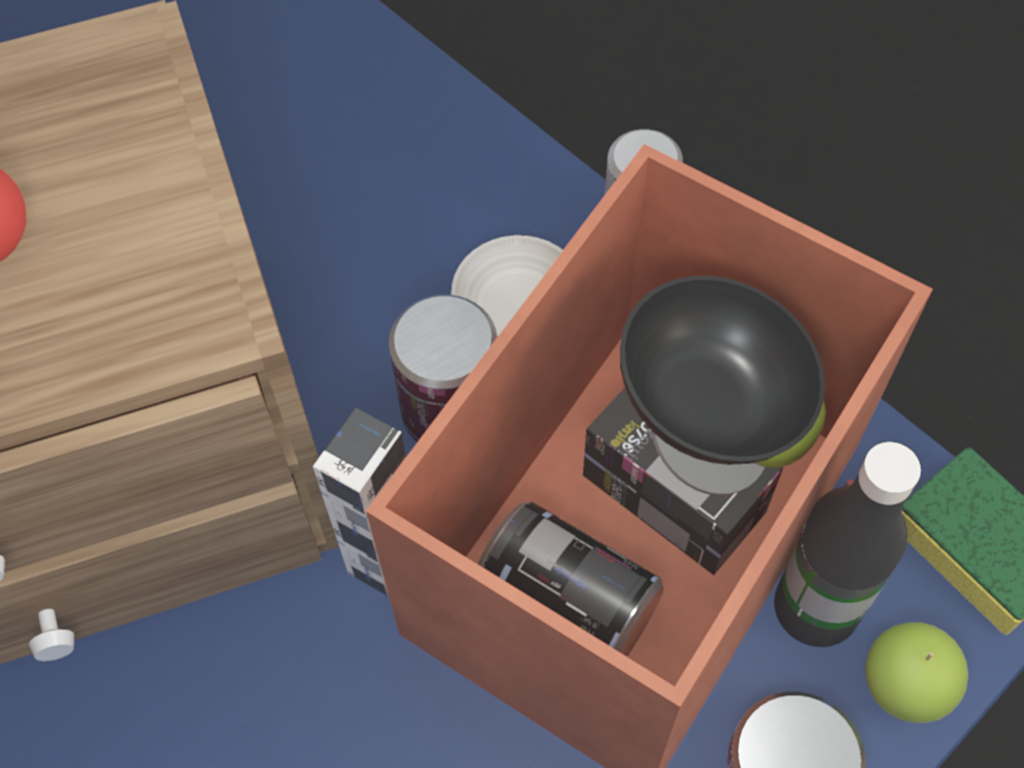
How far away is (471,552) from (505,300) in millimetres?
209

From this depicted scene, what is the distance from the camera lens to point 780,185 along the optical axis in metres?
1.978

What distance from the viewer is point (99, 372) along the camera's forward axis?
0.749 m

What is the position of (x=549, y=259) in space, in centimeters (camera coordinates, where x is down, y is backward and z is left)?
(-9.7, -109.5, -2.9)

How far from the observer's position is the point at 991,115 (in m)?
2.032

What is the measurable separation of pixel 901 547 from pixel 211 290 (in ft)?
1.411

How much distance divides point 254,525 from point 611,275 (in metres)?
0.290

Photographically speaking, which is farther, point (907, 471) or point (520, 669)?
point (520, 669)

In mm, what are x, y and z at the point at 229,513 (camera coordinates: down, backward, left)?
(80, -871, 175)

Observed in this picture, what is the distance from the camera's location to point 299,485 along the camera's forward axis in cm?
101.0

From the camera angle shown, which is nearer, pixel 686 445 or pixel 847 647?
pixel 686 445

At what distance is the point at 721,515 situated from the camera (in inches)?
36.23

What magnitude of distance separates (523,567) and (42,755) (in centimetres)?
34.5

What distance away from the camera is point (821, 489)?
87.9 cm

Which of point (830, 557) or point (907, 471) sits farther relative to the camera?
point (830, 557)

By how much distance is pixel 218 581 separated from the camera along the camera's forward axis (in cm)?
95.3

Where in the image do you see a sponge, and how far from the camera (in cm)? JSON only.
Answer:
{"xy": [973, 535], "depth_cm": 96.0}

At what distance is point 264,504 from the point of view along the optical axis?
876 millimetres
